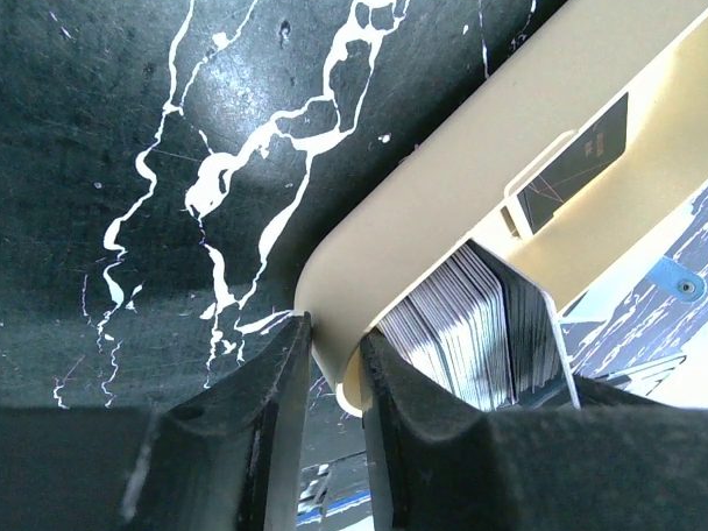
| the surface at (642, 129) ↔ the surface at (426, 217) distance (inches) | 5 |
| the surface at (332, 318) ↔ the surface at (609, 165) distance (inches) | 6 |
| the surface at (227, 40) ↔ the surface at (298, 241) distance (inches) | 3 |
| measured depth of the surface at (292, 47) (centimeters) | 11 |
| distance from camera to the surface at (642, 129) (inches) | 8 |
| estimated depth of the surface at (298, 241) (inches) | 6 |
